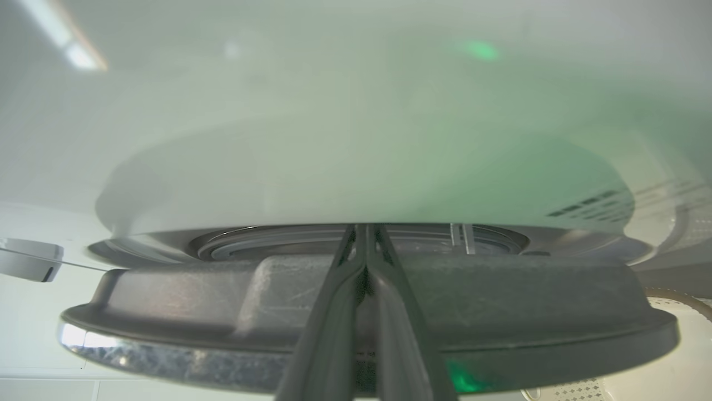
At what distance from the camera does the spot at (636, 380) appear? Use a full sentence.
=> The z-distance from the camera to the spot at (636, 380) is 14.6 inches.
